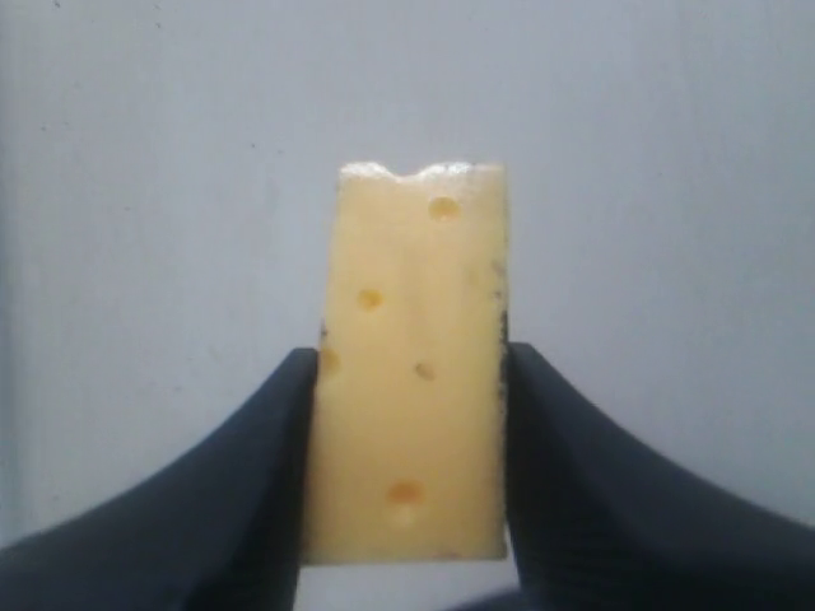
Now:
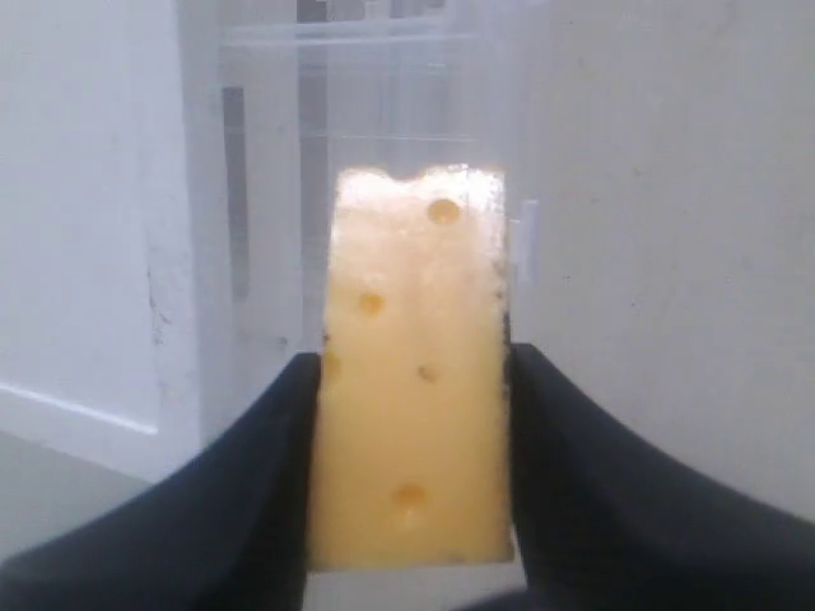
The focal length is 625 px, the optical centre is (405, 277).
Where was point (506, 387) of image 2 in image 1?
moved
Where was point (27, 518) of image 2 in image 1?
out of view
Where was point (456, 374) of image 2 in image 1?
moved
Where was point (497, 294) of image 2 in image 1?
moved
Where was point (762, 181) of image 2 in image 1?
hidden
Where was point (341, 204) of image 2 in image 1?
moved
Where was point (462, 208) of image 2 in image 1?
moved
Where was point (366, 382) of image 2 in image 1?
moved
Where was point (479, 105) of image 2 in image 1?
[54, 293]
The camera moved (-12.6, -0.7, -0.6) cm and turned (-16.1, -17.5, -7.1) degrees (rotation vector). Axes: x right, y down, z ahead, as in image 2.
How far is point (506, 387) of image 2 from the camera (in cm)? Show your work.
In image 1: it moved, so can't triangulate
Depth ≈ 10.8 cm
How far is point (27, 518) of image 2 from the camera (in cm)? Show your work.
In image 1: out of view, so can't triangulate
Depth ≈ 43.1 cm
